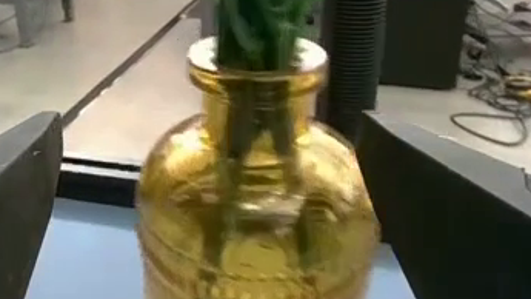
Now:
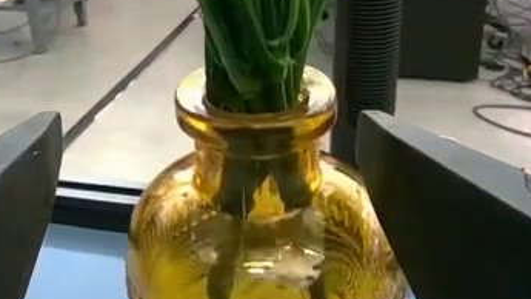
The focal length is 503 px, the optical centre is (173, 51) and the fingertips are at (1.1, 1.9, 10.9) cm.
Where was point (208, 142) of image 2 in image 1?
[214, 94]
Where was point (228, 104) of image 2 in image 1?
[232, 63]
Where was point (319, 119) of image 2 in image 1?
[311, 78]
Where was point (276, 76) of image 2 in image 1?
[275, 39]
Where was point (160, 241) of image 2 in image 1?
[168, 185]
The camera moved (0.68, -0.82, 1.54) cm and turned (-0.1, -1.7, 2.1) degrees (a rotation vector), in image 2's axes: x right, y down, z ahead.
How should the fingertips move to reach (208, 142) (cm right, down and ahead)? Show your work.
In image 1: (214, 94)
Lens distortion: small
Corrected for the turn = (214, 94) rotated by (0.1, 1.7, -2.1) degrees = (231, 91)
Shift in y = 91 - 142 = -51 px
Pixels from centre = 91 - 51 = 40 px
Depth = (focal length * move down - pixels from centre * move ahead) / shift = (503 * (-0.82) - 40 * 1.54) / (-51) = (-412.46 - 61.6) / (-51) = -474.06 / (-51) = 9.3 cm
Right of the camera = (x - centre x) * depth / focal length = (208 - 173) * 9.3 / 503 = 0.6 cm
Down from the camera = (y - centre y) * depth / focal length = (142 - 51) * 9.3 / 503 = 1.7 cm
From the fingertips = (right, down, depth) - fingertips = (0.6, 1.7, 9.3) - (1.1, 1.9, 10.9) = (-0.5, -0.2, -1.6) cm
Between the fingers? yes
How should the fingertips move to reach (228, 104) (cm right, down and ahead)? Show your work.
In image 1: (232, 63)
Lens distortion: small
Corrected for the turn = (232, 63) rotated by (0.1, 1.7, -2.1) degrees = (248, 60)
Shift in y = 60 - 104 = -44 px
Pixels from centre = 60 - 51 = 9 px
Depth = (focal length * move down - pixels from centre * move ahead) / shift = (503 * (-0.82) - 9 * 1.54) / (-44) = (-412.46 - 13.86) / (-44) = -426.32 / (-44) = 9.7 cm
Right of the camera = (x - centre x) * depth / focal length = (228 - 173) * 9.7 / 503 = 1.1 cm
Down from the camera = (y - centre y) * depth / focal length = (104 - 51) * 9.7 / 503 = 1.0 cm
From the fingertips = (right, down, depth) - fingertips = (1.1, 1.0, 9.7) - (1.1, 1.9, 10.9) = (0.0, -0.9, -1.2) cm
Between the fingers? maybe
